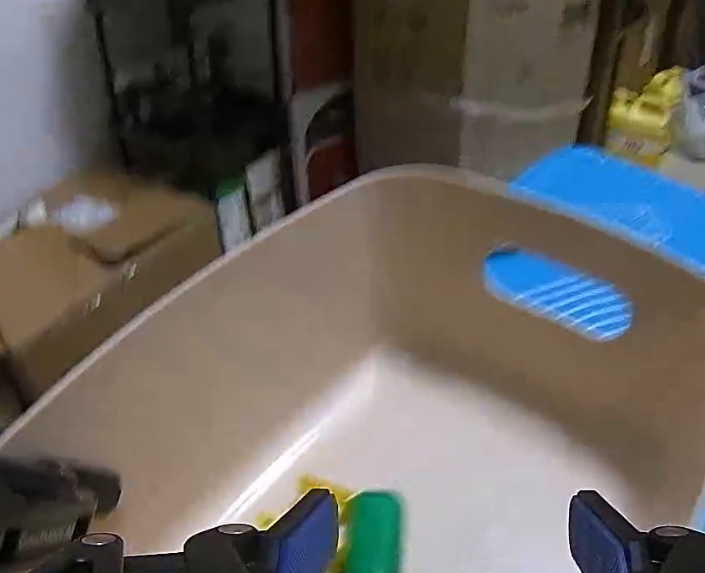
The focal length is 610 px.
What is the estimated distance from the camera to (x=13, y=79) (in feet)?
3.19

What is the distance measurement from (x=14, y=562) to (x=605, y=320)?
0.37 metres

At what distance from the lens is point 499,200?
300mm

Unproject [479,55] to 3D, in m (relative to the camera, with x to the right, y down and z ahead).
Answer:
(0.179, -0.354, 0.891)

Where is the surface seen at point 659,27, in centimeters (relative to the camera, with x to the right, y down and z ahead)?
(76.9, -71.2, 140.6)

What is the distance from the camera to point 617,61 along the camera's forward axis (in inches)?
53.48

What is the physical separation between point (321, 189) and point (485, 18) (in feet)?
1.58

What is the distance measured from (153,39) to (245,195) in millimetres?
390

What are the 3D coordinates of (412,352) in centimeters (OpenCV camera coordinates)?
(3.5, 3.9, 36.7)

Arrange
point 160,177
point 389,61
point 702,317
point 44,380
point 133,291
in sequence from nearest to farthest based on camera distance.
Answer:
1. point 702,317
2. point 44,380
3. point 133,291
4. point 389,61
5. point 160,177

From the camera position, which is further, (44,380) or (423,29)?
(423,29)

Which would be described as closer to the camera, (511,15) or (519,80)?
(511,15)

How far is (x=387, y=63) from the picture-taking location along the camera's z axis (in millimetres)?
995

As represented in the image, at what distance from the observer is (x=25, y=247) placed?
0.89 metres

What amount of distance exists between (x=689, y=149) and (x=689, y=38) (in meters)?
0.40

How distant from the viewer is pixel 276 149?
3.670 ft

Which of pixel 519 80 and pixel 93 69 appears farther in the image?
pixel 93 69

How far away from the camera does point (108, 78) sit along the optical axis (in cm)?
108.4

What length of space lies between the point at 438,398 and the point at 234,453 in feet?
0.40

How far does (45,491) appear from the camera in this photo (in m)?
0.16

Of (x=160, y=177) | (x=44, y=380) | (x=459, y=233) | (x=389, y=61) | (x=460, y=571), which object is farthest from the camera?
(x=160, y=177)

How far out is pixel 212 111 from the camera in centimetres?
107.5

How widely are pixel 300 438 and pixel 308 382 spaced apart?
3.1 cm
